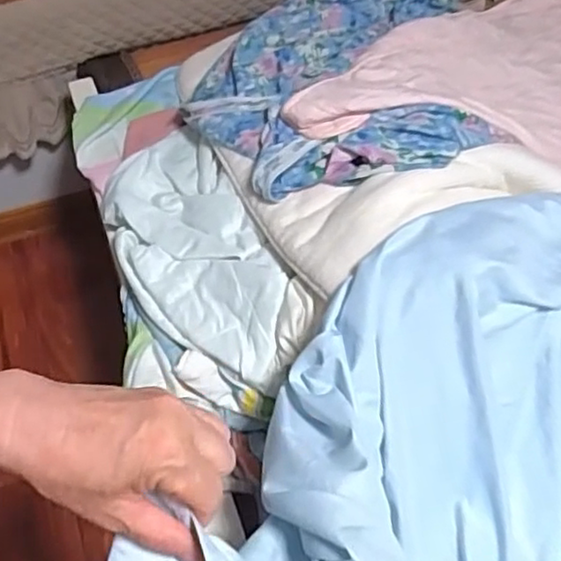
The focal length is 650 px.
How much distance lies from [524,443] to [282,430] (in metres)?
0.278

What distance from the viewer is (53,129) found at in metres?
1.303

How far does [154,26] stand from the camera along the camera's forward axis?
1.196 metres

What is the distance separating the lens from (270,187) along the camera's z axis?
0.873m

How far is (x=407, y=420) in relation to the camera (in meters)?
0.767

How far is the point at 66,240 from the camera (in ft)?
5.258

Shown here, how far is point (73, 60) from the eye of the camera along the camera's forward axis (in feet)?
3.887

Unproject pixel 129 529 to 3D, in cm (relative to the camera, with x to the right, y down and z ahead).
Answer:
(-8.2, 12.6, 35.1)

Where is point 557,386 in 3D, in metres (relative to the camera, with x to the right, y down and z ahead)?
(0.307, 0.112, 0.791)

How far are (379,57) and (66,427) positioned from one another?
80.7 centimetres

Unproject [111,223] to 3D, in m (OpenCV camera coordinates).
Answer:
(-0.264, -0.093, 0.967)

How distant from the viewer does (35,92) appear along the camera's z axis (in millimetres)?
1212

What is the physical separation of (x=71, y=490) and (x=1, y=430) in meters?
0.047

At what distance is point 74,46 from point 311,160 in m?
0.589

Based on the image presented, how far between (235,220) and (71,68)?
55.4 cm

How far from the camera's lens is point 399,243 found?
0.755 m

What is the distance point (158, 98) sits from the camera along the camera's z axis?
113.1 centimetres
